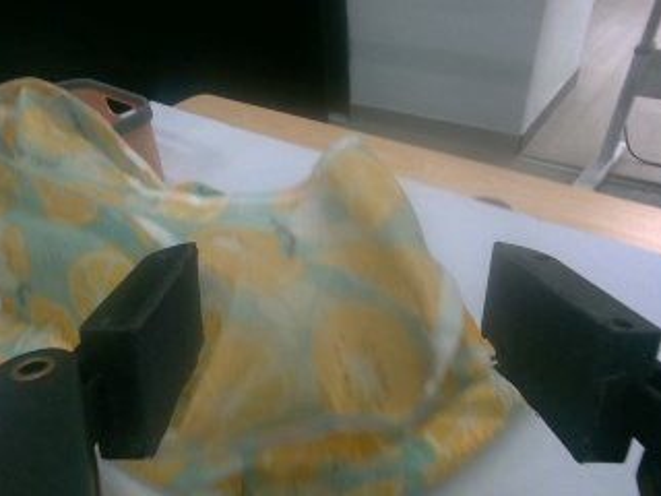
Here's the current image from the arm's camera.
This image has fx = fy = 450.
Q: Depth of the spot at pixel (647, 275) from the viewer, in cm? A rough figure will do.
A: 34 centimetres
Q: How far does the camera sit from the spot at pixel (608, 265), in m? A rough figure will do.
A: 0.35 metres
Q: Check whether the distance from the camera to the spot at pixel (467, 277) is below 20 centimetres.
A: no
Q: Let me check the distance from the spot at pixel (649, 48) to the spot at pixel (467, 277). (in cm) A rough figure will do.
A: 144 centimetres
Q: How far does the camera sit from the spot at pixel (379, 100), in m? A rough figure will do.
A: 1.97 metres
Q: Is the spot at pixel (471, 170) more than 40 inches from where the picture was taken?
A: no
